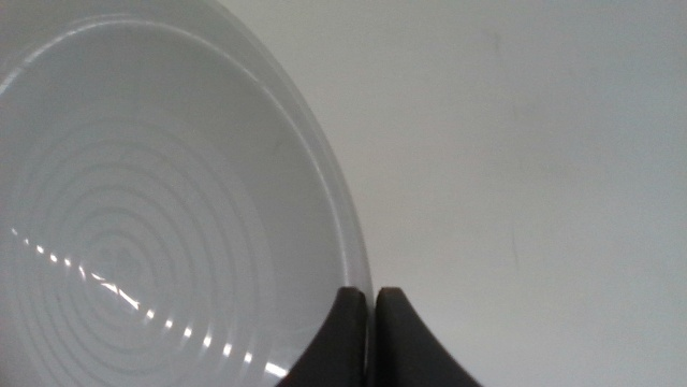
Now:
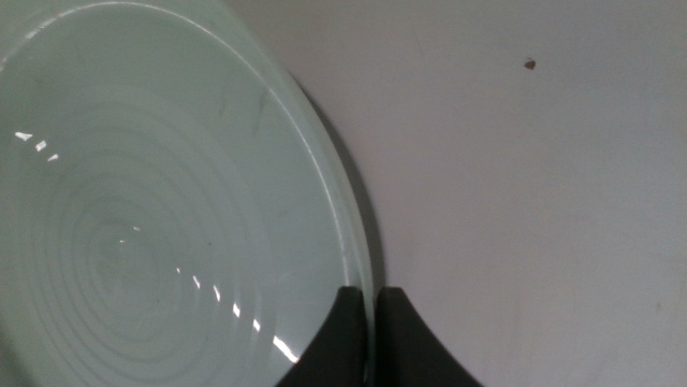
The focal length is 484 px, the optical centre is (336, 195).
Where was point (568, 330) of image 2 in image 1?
out of view
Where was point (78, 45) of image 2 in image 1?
out of view
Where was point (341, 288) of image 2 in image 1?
on the gripper
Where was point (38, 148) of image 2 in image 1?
out of view
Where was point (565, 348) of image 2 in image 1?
out of view
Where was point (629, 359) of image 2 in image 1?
out of view
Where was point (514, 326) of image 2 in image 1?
out of view
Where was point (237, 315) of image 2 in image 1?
out of view
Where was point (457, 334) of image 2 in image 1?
out of view
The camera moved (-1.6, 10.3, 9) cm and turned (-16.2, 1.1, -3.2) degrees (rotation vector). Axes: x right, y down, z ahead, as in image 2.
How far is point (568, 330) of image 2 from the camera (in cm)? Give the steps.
Match in image 1: out of view, so can't triangulate
Depth by eye ≈ 16.1 cm
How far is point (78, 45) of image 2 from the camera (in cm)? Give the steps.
Match in image 1: out of view, so can't triangulate
Depth by eye ≈ 16.4 cm
